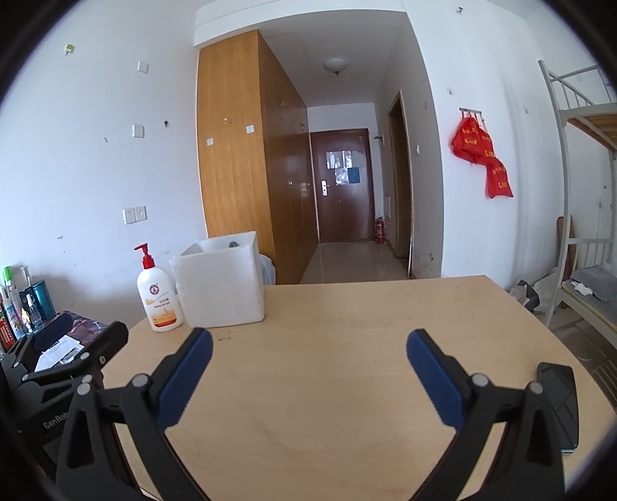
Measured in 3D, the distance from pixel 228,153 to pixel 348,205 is 2.69 m.
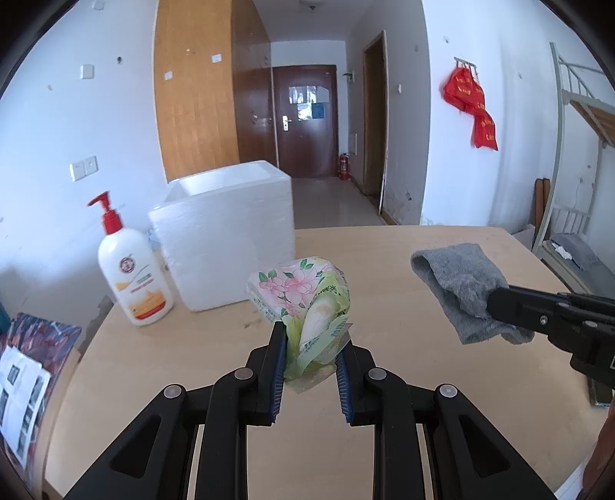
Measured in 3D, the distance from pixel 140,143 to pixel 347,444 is 1.65 m.
